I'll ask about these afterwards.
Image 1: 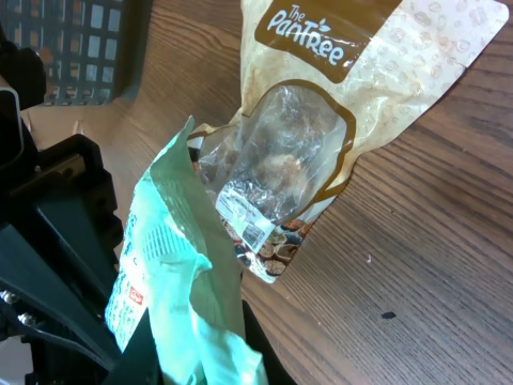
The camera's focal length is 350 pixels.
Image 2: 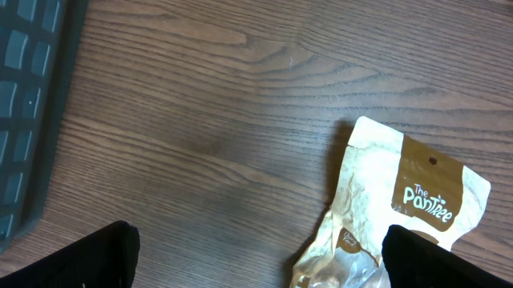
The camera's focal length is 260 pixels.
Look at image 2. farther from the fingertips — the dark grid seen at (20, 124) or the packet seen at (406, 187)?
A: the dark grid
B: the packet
A
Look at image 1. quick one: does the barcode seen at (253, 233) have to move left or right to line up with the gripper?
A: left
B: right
A
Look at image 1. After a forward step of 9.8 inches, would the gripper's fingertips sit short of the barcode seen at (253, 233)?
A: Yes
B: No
B
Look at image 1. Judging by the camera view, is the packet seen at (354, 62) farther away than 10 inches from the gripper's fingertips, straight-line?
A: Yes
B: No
B
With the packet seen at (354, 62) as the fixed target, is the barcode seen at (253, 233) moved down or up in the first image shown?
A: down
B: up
B
